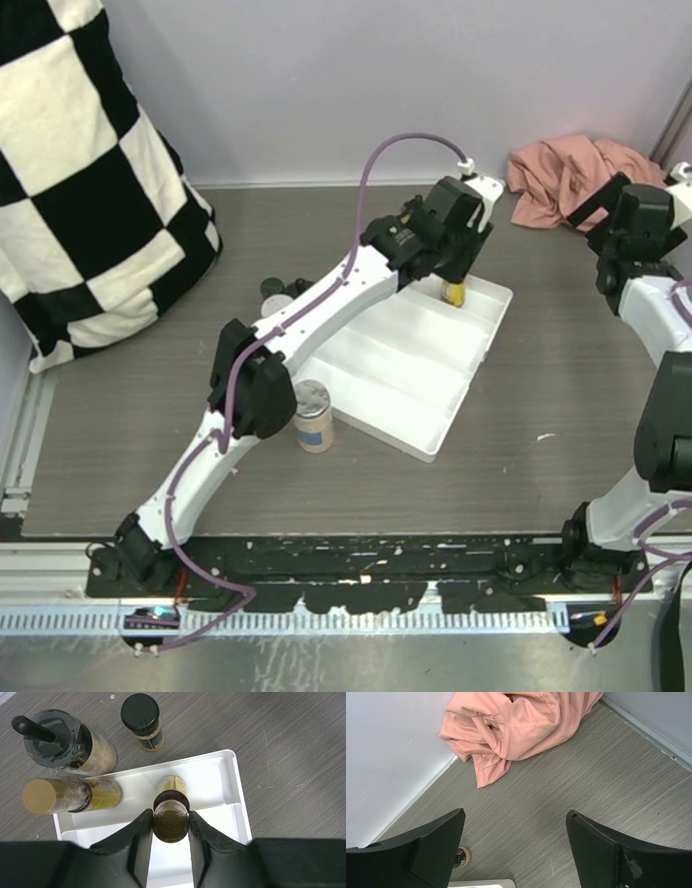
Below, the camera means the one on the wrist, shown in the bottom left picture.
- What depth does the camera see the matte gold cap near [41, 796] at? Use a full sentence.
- Along the camera's viewing axis, the matte gold cap near [41, 796] is 13.5 centimeters out.
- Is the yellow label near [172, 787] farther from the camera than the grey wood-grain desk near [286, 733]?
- no
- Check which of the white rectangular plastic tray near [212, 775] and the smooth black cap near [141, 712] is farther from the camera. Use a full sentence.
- Between the white rectangular plastic tray near [212, 775] and the smooth black cap near [141, 712], the one lying at greater depth is the white rectangular plastic tray.
